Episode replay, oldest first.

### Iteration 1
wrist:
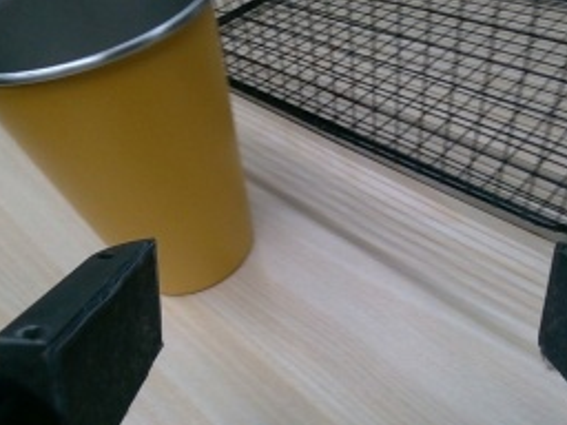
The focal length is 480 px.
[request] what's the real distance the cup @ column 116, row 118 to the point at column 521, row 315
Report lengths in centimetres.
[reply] 15.4 centimetres
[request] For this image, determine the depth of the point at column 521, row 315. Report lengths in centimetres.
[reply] It's 17.4 centimetres away.
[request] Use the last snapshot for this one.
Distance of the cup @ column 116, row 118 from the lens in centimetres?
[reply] The depth is 13.8 centimetres.
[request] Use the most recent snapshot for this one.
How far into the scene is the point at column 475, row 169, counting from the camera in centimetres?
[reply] The depth is 22.8 centimetres.

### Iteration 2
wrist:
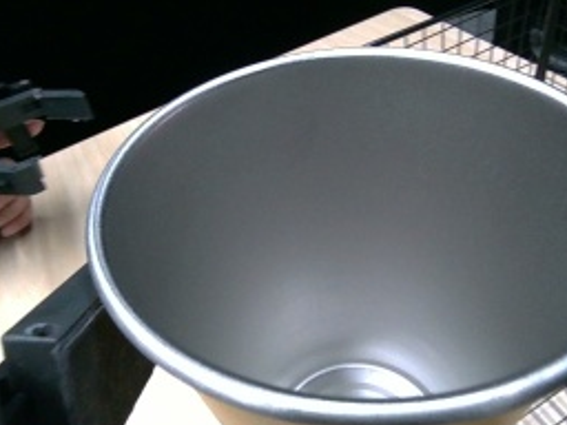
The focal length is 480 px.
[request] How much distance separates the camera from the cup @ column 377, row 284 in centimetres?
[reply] 13.1 centimetres, roughly.
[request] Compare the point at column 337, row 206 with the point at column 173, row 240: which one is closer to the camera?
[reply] The point at column 173, row 240 is closest.
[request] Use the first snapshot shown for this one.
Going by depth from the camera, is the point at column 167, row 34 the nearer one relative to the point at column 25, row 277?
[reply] yes
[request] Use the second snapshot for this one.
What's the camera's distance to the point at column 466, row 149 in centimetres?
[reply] I'd say 9.0 centimetres.
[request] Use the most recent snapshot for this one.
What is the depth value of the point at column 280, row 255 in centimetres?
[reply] Close to 11.7 centimetres.
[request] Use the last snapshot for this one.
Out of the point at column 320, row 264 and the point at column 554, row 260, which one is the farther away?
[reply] That would be the point at column 320, row 264.
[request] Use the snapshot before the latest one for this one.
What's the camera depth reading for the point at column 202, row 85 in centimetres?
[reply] That's 15.1 centimetres.
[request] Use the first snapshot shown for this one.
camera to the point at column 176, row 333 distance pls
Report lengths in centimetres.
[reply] About 19.5 centimetres.
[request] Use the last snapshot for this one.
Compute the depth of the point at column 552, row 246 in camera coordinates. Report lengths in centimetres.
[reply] Somewhere near 7.9 centimetres.
